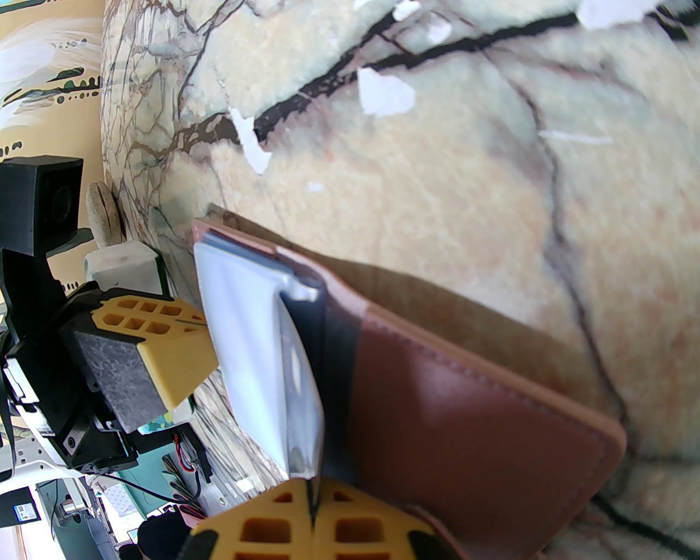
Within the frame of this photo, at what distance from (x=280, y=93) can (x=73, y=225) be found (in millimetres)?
131

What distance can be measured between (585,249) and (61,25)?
72.8 centimetres

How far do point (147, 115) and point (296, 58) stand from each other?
17.2 cm

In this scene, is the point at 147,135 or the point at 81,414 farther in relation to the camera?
the point at 147,135

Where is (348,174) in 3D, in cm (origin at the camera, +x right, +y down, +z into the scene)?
(0.7, -2.4, 8.0)

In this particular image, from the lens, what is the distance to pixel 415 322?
2.99 inches

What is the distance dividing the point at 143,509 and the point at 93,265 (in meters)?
0.855

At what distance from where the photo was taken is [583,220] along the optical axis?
42mm

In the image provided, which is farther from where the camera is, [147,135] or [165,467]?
[165,467]

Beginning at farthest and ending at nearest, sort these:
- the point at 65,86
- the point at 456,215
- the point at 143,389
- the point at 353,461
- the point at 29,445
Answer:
the point at 65,86 → the point at 29,445 → the point at 143,389 → the point at 353,461 → the point at 456,215

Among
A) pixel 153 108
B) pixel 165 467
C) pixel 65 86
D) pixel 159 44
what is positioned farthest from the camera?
pixel 165 467

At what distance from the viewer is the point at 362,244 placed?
0.083 m

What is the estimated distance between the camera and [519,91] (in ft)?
0.145

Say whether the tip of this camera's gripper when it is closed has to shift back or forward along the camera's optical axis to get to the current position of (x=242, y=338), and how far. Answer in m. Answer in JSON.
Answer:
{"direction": "forward", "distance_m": 0.036}

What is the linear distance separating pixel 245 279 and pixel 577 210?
9.4cm

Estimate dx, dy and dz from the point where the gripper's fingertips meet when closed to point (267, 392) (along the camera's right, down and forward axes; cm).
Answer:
(-1.9, -1.1, 3.3)

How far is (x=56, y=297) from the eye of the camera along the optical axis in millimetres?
165

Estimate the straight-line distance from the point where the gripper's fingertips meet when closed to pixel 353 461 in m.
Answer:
0.011

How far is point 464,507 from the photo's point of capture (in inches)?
2.57

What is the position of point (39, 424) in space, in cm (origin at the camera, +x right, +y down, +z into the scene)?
(-12.6, 6.4, 11.8)

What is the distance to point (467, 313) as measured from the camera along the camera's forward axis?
0.065 meters

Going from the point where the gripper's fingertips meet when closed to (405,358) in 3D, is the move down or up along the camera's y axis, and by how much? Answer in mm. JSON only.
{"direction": "up", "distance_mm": 33}

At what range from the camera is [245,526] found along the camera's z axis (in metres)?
0.063

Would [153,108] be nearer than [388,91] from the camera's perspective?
No

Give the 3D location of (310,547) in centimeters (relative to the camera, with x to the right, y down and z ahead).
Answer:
(-0.1, 4.9, 5.4)

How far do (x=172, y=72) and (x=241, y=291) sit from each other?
128 millimetres

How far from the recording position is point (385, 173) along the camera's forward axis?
0.072 meters
